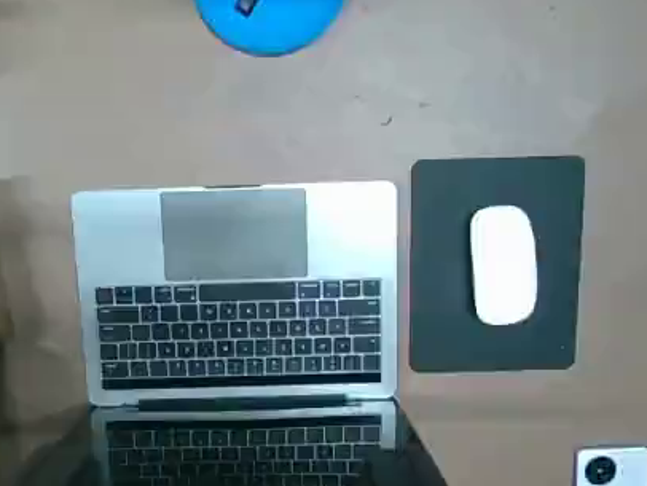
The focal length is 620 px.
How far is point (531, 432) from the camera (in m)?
0.622
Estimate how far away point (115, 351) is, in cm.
60.9
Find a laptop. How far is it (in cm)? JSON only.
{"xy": [239, 305], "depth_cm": 59.9}
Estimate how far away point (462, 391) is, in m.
0.616
